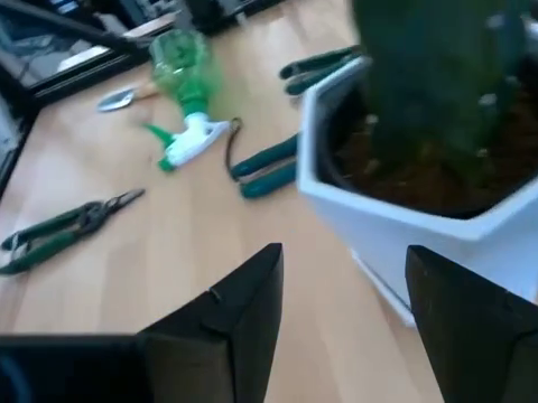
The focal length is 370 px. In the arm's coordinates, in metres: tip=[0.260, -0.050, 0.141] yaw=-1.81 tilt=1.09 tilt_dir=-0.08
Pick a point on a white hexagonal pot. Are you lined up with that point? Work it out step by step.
White hexagonal pot: at (503, 242)
Going straight down, the gripper lands at: (405, 387)
Error right in the picture: about 0.052 m
Error up in the picture: about 0.019 m
Picture right, in the arm's axes = (cos(yaw), sin(yaw)) = (cos(-1.81), sin(-1.81)) = (-0.237, -0.972)
Picture up, in the arm's axes = (-sin(yaw), cos(yaw)) = (0.972, -0.237)
Move = error right * picture right + error up * picture up = 0.052 * (-0.237, -0.972) + 0.019 * (0.972, -0.237) = (0.006, -0.055) m
Target = tip + move = (0.260, -0.050) + (0.006, -0.055) = (0.266, -0.105) m
Length of the move = sqrt(0.006^2 + (-0.055)^2) = 0.055 m
Lined up (within 0.02 m)? 0.055 >= 0.02, so no
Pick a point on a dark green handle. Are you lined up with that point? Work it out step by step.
Dark green handle: at (254, 189)
Going straight down, the gripper lands at: (405, 387)
Error right in the picture: about -0.115 m
Error up in the picture: about 0.179 m
Picture right, in the arm's axes = (cos(yaw), sin(yaw)) = (cos(-1.81), sin(-1.81)) = (-0.237, -0.972)
Picture up, in the arm's axes = (-sin(yaw), cos(yaw)) = (0.972, -0.237)
Move = error right * picture right + error up * picture up = -0.115 * (-0.237, -0.972) + 0.179 * (0.972, -0.237) = (0.201, 0.069) m
Target = tip + move = (0.260, -0.050) + (0.201, 0.069) = (0.461, 0.019) m
Length of the move = sqrt(0.201^2 + 0.069^2) = 0.213 m
Lined up (within 0.02 m)? 0.213 >= 0.02, so no
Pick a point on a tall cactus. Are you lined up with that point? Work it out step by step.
Tall cactus: at (444, 45)
Going straight down, the gripper lands at: (405, 387)
Error right in the picture: about 0.040 m
Error up in the picture: about 0.053 m
Picture right, in the arm's axes = (cos(yaw), sin(yaw)) = (cos(-1.81), sin(-1.81)) = (-0.237, -0.972)
Picture up, in the arm's axes = (-sin(yaw), cos(yaw)) = (0.972, -0.237)
Move = error right * picture right + error up * picture up = 0.040 * (-0.237, -0.972) + 0.053 * (0.972, -0.237) = (0.042, -0.051) m
Target = tip + move = (0.260, -0.050) + (0.042, -0.051) = (0.302, -0.101) m
Length of the move = sqrt(0.042^2 + (-0.051)^2) = 0.066 m
Lined up (within 0.02 m)? 0.066 >= 0.02, so no
